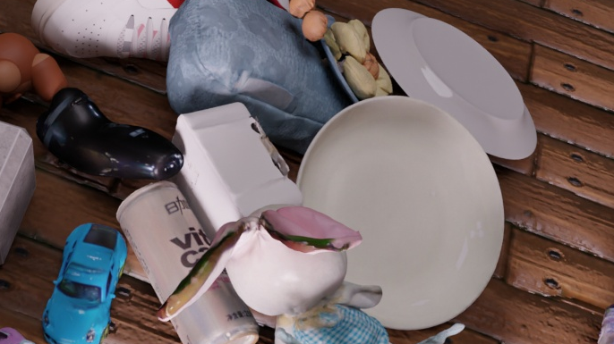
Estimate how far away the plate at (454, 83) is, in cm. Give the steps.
Edge pixels: (372, 19), (536, 139)
True span: about 18.4 cm
Span in pixels = sqrt((536 - 372)^2 + (139 - 19)^2) = 203 px
Focal length: about 820 px
Distance from the camera = focal length * true span / span in pixels = 820 * 18.4 / 203 = 74.3 cm
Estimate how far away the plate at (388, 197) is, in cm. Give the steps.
Edge pixels: (349, 105), (466, 310)
True span: about 18.5 cm
Span in pixels = sqrt((466 - 349)^2 + (310 - 105)^2) = 236 px
Distance from the camera = focal length * true span / span in pixels = 820 * 18.5 / 236 = 64.3 cm
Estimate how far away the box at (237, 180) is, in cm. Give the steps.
Edge pixels: (199, 111), (252, 213)
True span: about 8.8 cm
Span in pixels = sqrt((252 - 199)^2 + (213 - 111)^2) = 115 px
Distance from the camera = focal length * true span / span in pixels = 820 * 8.8 / 115 = 62.7 cm
